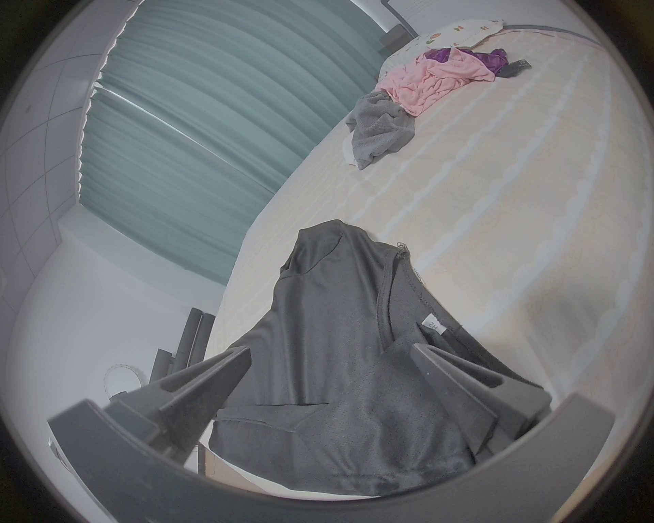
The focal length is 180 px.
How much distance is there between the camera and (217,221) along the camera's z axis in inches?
68.59

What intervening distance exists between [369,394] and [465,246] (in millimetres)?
160

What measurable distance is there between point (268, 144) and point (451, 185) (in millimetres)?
1548

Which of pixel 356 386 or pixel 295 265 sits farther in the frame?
pixel 295 265

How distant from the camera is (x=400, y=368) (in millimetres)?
125

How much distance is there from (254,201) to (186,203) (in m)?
0.786

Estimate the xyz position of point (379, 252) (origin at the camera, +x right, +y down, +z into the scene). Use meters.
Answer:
(0.062, -0.011, 0.201)

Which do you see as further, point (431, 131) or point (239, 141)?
point (239, 141)

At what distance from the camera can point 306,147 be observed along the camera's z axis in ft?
4.357

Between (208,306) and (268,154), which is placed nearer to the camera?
(268,154)

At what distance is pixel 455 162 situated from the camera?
7.09 inches

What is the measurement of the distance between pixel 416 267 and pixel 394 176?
0.173 m

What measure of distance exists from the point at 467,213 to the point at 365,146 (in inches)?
10.86

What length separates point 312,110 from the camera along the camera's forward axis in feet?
3.705

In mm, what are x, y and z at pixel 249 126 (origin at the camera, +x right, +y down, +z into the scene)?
(-626, -1091, 1139)

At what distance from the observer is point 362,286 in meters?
0.202

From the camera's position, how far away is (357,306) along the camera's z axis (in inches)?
7.71

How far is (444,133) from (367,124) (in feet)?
0.525

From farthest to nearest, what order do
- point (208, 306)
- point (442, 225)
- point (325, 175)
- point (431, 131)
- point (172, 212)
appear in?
1. point (208, 306)
2. point (172, 212)
3. point (325, 175)
4. point (431, 131)
5. point (442, 225)

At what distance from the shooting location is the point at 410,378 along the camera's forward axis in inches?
4.57

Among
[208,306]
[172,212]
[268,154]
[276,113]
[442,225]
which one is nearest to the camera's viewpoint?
[442,225]

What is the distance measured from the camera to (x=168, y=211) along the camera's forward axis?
4.997ft

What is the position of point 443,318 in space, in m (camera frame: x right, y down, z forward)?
(0.095, 0.046, 0.125)
